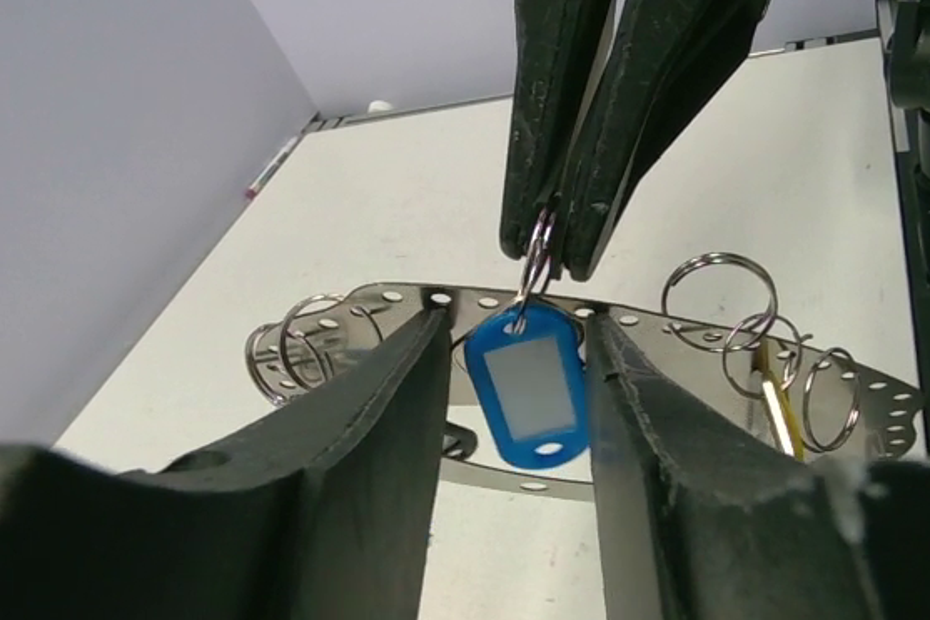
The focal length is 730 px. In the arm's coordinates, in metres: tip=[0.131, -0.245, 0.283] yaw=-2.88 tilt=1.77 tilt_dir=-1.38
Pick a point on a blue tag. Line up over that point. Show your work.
Blue tag: at (521, 363)
Spot straight below the gripper: (515, 325)
Gap right in the picture ≈ 0.000 m
Gap up in the picture ≈ -0.006 m
Picture right, in the arm's axes = (cos(yaw), sin(yaw)) = (cos(-2.88), sin(-2.88)) = (-0.966, -0.259)
Picture up, in the arm's axes = (-sin(yaw), cos(yaw)) = (0.259, -0.966)
Move = gap right · picture right + gap up · picture up = 0.000 · (-0.966, -0.259) + (-0.006) · (0.259, -0.966) = (-0.002, 0.006) m
Target = tip + move = (0.131, -0.245) + (-0.002, 0.006) = (0.129, -0.239) m
Distance to move = √((-0.002)² + 0.006²) = 0.006 m
Lined up before the move (within 0.02 m)? 0.006 < 0.02, so yes
